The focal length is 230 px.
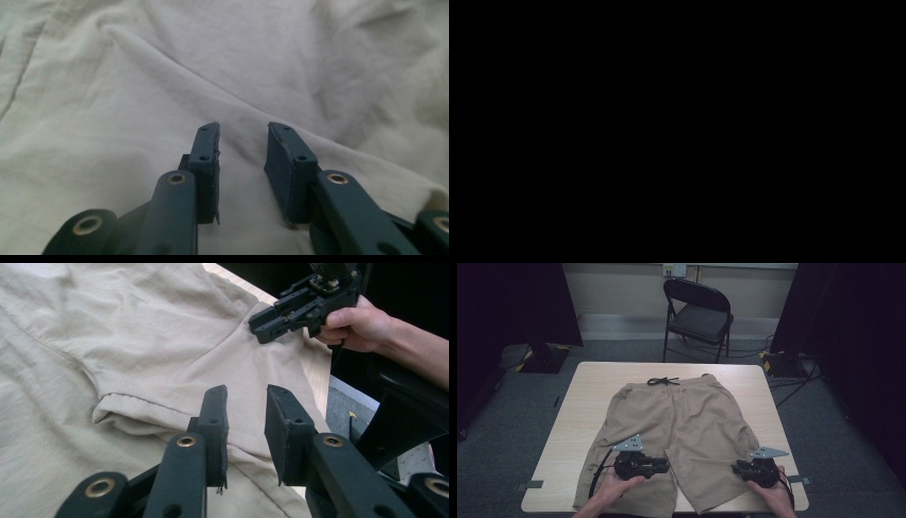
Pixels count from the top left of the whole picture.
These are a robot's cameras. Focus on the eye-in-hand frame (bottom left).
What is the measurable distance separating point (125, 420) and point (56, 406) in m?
0.048

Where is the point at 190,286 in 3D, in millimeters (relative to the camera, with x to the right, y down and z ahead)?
(-46, -140, 306)

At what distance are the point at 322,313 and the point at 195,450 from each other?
266 millimetres

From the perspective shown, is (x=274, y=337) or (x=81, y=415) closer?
(x=81, y=415)

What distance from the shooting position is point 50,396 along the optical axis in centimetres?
16.5

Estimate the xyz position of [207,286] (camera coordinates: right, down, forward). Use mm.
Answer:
(-23, -143, 317)

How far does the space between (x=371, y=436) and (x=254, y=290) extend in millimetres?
356

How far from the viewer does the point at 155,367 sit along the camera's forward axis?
218 mm

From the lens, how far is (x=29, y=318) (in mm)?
199

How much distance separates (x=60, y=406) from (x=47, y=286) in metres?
0.140

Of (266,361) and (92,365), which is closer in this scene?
(92,365)

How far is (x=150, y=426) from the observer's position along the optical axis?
0.567 ft

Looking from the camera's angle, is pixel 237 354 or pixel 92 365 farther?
pixel 237 354

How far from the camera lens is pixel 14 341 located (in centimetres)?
18.0

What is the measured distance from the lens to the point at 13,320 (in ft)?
0.635

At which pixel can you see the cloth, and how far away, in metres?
[132,331], 0.233 metres

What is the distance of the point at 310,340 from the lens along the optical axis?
0.402 m

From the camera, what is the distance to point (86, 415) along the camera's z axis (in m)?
0.169
